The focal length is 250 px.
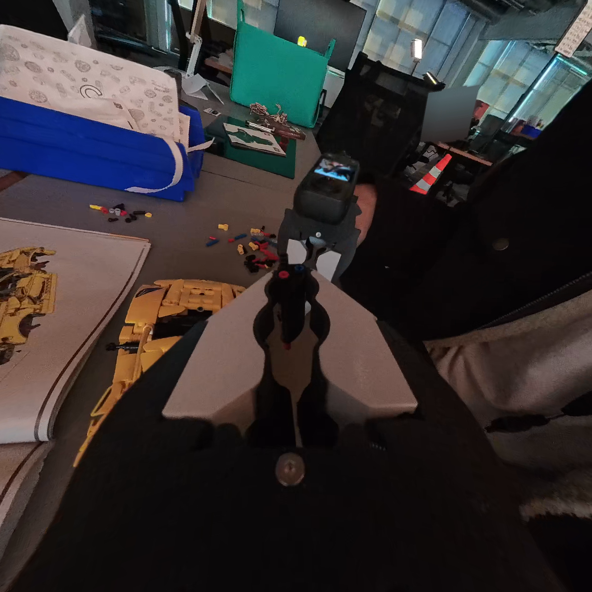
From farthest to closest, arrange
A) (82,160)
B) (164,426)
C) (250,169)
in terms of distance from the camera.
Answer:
(250,169)
(82,160)
(164,426)

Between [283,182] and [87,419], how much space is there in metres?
0.614

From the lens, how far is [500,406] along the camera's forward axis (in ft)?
0.943

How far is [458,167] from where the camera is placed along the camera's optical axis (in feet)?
10.598

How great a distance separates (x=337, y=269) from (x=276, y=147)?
2.370 feet

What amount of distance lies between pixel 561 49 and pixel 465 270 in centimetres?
371.1

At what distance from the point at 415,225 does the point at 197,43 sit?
1.380 metres

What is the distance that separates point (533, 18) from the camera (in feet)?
13.866

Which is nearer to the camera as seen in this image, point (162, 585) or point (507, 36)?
point (162, 585)

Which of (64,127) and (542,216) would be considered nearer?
(542,216)

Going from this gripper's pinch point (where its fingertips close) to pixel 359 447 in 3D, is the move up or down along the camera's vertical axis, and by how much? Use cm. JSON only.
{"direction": "down", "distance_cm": 4.9}

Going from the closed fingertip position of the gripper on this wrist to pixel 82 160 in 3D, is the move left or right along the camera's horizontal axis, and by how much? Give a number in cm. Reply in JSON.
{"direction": "left", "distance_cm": 32.3}

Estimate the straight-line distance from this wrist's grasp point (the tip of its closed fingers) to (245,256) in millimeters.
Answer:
262

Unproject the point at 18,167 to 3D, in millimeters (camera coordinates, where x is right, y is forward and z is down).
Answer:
(-417, 374, -193)

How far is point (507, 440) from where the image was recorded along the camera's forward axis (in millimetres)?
270

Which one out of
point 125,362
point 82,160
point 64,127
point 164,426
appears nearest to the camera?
point 164,426

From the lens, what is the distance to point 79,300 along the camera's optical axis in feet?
0.852

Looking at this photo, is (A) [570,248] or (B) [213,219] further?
(B) [213,219]

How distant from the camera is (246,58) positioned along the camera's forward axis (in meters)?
1.021

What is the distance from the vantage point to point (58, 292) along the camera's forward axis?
260mm

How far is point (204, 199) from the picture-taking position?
479 millimetres

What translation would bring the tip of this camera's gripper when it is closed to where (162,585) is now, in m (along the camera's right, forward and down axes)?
(-0.020, -0.116, 0.057)

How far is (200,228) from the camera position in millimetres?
414

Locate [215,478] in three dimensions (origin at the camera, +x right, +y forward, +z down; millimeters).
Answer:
(-16, 48, 35)

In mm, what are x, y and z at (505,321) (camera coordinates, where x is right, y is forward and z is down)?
(237, 281, 28)

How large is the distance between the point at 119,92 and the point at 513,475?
770mm

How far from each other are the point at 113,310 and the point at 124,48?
161.7 cm
